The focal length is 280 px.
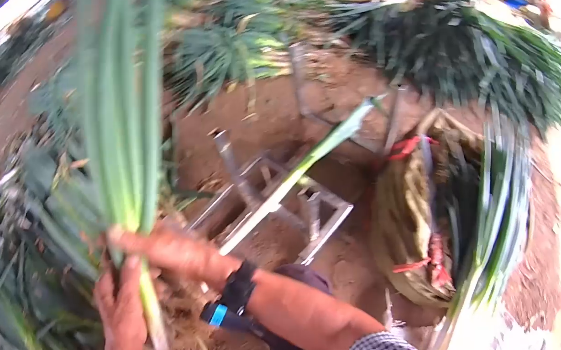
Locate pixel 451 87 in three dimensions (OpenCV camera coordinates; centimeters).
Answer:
(84.9, -44.0, 115.4)

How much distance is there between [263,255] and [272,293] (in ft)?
2.00

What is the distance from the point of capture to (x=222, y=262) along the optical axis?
34.5cm

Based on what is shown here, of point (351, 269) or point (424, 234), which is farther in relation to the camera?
point (351, 269)

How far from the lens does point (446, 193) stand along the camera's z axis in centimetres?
75.1

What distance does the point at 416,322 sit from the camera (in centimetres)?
76.9

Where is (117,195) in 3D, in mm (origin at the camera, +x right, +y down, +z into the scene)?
(-200, 23, 304)

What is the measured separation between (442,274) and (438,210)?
0.19 metres

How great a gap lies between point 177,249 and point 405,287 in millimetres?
721

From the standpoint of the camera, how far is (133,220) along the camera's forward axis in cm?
31.8

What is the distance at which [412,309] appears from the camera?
779mm

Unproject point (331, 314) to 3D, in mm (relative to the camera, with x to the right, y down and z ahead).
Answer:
(69, 174, 320)

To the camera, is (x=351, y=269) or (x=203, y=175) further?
(x=203, y=175)

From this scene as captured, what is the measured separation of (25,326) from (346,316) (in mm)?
992

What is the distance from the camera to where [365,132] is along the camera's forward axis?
1.12m

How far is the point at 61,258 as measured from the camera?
73.0 cm

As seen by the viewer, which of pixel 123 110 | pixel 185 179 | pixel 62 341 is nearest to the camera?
pixel 123 110

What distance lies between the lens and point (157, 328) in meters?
0.33

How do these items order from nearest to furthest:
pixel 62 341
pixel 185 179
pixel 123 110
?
pixel 123 110 → pixel 62 341 → pixel 185 179

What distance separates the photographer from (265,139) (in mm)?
1204

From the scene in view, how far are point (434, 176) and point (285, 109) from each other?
686 mm

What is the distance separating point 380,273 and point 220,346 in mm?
567

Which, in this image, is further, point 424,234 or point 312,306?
point 424,234
